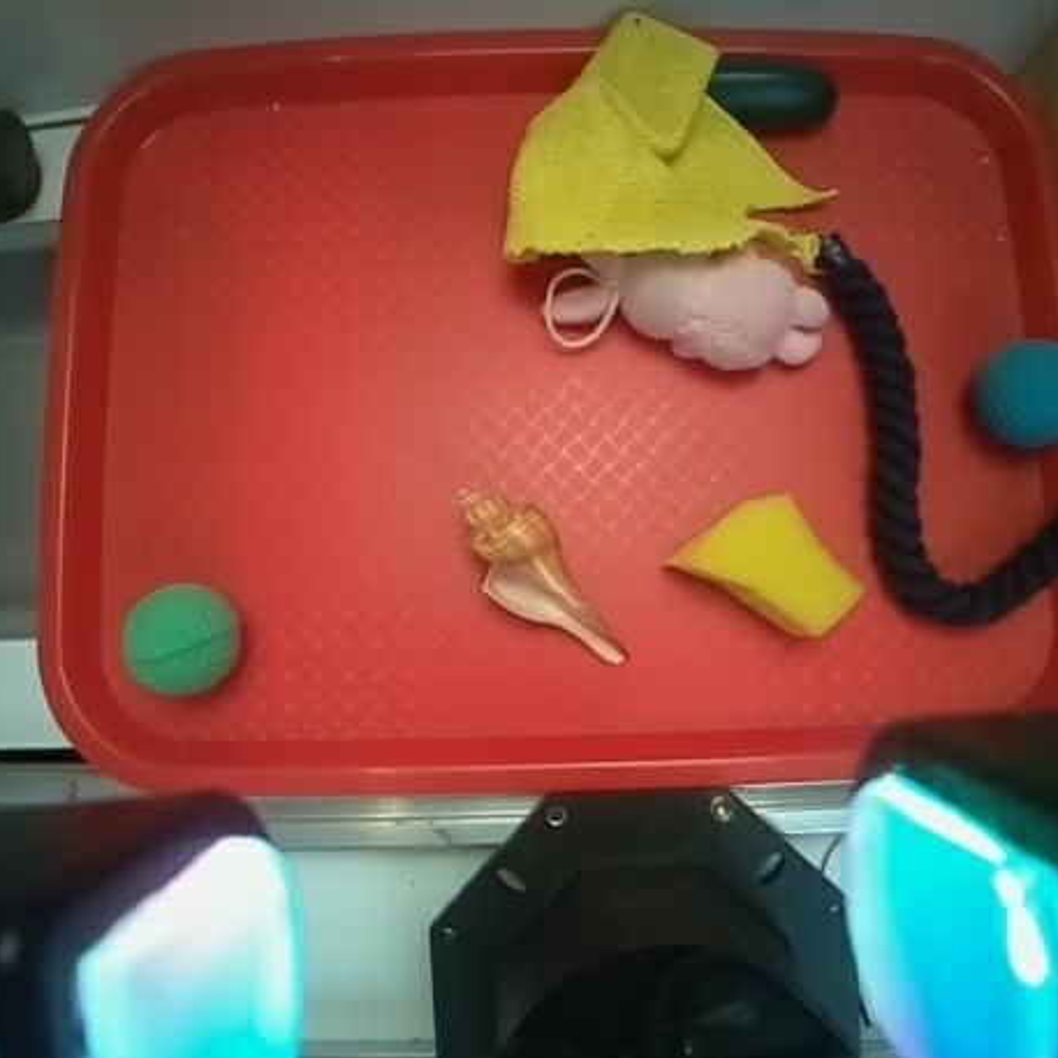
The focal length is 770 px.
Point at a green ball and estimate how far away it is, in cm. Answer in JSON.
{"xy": [186, 642], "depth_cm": 26.0}
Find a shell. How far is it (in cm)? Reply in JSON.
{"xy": [538, 572], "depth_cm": 27.3}
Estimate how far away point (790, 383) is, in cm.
30.4
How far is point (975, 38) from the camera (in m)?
0.310
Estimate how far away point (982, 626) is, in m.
0.297
